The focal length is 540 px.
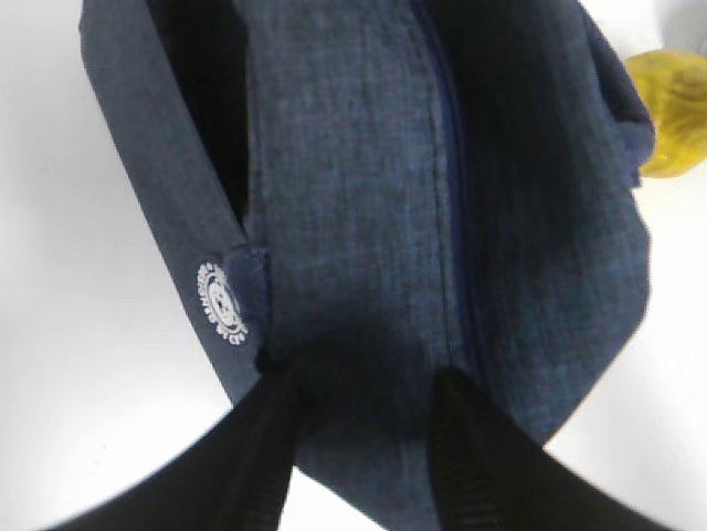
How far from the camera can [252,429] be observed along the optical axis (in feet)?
0.284

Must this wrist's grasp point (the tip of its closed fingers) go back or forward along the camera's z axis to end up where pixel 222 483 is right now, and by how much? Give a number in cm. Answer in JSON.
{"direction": "back", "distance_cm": 4.9}

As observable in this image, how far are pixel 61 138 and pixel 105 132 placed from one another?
0.022 m

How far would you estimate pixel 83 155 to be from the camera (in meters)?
0.285

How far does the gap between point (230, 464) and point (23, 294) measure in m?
0.241

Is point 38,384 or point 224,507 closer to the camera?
point 224,507

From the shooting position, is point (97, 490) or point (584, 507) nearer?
point (584, 507)

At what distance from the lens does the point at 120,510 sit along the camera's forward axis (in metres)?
0.064

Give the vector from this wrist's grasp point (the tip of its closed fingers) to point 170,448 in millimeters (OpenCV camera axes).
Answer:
(-94, 69, 153)

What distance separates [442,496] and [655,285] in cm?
29.8

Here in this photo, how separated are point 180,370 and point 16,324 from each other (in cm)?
8.1

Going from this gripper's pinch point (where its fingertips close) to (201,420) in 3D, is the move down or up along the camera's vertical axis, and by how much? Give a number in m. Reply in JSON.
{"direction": "down", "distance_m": 0.057}

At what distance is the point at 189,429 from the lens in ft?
0.908

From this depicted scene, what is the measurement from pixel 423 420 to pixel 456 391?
2.3 cm

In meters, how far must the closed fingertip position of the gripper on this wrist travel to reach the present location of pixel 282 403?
0.027

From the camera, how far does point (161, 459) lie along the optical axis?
10.71 inches

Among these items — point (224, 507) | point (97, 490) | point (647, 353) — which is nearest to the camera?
point (224, 507)

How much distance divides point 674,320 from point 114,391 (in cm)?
33.1

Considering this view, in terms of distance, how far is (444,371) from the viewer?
4.53 inches

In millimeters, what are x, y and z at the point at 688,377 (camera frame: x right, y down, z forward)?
(210, 82, 343)

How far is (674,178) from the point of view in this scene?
0.361 metres

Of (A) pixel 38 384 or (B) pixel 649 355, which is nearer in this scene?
(A) pixel 38 384

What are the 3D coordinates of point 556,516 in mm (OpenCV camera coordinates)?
(24, 32, 65)

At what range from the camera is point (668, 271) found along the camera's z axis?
0.351 meters

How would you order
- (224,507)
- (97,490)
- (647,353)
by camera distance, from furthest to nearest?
(647,353), (97,490), (224,507)

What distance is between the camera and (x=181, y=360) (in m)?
0.281

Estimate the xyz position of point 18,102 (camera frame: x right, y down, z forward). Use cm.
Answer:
(-17.3, -7.5, 28.2)
